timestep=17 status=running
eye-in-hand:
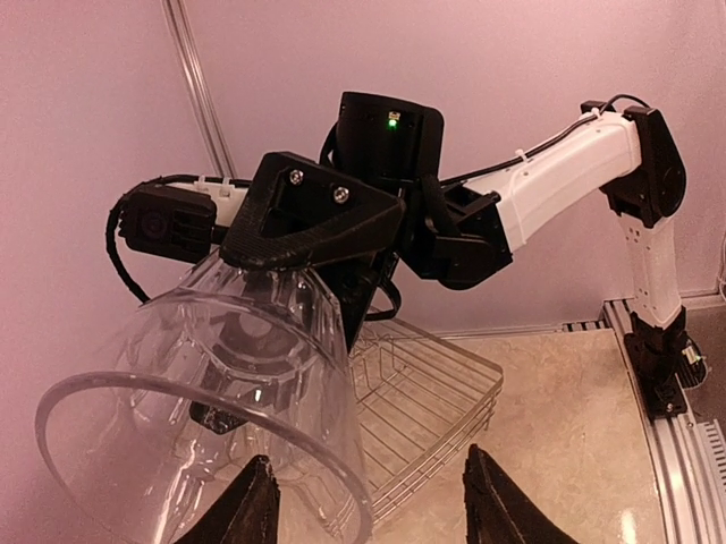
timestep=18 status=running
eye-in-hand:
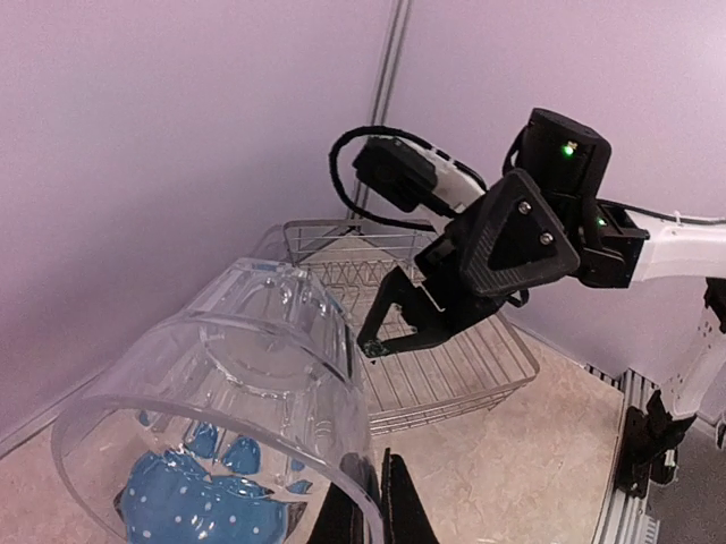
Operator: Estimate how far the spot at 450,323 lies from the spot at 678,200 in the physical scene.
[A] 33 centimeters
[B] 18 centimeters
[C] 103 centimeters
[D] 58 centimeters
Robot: [D] 58 centimeters
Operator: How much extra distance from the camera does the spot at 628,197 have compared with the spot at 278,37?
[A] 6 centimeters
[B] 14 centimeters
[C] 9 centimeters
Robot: [C] 9 centimeters
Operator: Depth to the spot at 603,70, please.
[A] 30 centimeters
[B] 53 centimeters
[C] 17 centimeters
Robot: [B] 53 centimeters
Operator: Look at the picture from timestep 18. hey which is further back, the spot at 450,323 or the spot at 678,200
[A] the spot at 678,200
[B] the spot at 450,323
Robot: [A] the spot at 678,200
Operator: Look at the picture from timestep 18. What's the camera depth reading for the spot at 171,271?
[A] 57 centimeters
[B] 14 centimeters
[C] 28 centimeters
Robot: [A] 57 centimeters
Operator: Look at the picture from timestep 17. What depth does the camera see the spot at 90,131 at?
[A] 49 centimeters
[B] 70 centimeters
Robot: [A] 49 centimeters
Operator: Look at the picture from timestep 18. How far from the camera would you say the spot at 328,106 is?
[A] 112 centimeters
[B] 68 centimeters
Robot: [B] 68 centimeters
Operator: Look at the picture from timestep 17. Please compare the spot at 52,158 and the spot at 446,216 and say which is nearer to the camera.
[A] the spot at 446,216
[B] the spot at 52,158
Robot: [A] the spot at 446,216
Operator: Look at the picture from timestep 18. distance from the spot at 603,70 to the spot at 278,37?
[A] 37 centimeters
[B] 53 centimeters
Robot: [B] 53 centimeters
